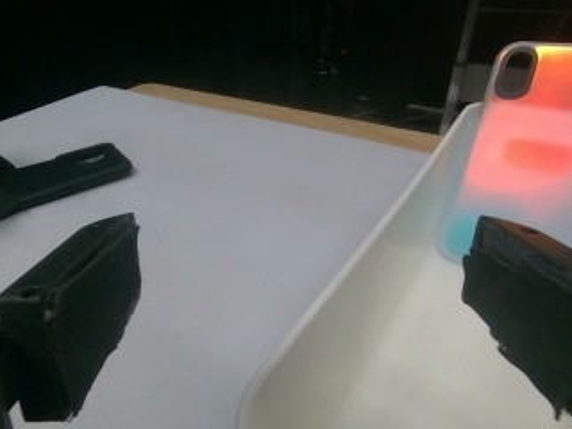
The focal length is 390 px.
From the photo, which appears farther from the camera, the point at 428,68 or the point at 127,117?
the point at 428,68

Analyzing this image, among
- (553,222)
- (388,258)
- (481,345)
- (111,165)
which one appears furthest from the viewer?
(111,165)

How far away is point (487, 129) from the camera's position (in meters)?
0.265

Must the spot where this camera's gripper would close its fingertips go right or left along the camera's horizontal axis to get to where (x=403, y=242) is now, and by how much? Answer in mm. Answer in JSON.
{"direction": "right", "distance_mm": 56}

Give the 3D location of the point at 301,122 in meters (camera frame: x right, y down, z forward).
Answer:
(0.020, -0.127, 0.540)

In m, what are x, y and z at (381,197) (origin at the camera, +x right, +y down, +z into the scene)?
(0.084, -0.015, 0.349)

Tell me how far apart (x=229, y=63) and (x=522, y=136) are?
4.770ft

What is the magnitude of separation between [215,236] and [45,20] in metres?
1.216

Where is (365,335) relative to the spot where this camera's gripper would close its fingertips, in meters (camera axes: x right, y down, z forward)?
(0.036, 0.052, 0.078)

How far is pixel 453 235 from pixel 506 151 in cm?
6.5

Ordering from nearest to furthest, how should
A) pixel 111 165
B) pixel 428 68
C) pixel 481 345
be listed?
pixel 481 345 < pixel 111 165 < pixel 428 68

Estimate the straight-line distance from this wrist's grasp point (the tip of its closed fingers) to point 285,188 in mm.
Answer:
254

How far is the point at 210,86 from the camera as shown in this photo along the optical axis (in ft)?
5.257

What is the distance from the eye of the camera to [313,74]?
1.713 m

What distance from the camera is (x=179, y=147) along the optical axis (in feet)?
1.446

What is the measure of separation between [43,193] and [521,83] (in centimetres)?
38.8

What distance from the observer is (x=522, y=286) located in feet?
0.264

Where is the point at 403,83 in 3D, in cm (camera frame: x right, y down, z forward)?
(49.7, -56.2, 169.1)

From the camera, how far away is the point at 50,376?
6.1 cm

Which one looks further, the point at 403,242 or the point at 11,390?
the point at 403,242

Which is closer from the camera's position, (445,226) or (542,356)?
(542,356)

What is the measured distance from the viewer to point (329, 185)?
36.8 cm

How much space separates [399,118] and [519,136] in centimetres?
160.8

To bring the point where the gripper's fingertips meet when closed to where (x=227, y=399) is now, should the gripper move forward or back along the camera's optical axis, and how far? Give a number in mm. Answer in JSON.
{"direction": "forward", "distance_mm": 84}

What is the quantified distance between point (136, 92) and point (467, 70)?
4.412ft

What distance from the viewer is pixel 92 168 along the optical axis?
0.377 meters

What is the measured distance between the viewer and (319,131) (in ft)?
1.546
